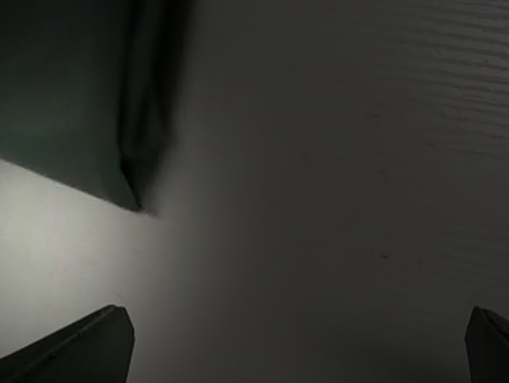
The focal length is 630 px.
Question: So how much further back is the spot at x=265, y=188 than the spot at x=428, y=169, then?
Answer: 4.2 cm

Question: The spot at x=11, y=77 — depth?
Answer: 31.8 cm

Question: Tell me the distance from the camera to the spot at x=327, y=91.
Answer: 24.5 cm

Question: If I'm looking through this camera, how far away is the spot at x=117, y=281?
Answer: 31.5 cm

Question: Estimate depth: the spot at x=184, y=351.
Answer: 29.0 cm

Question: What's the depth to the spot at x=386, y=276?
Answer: 23.0 cm

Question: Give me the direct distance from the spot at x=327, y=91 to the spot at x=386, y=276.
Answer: 7.5 cm

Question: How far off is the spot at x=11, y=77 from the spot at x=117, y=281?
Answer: 10.9 cm

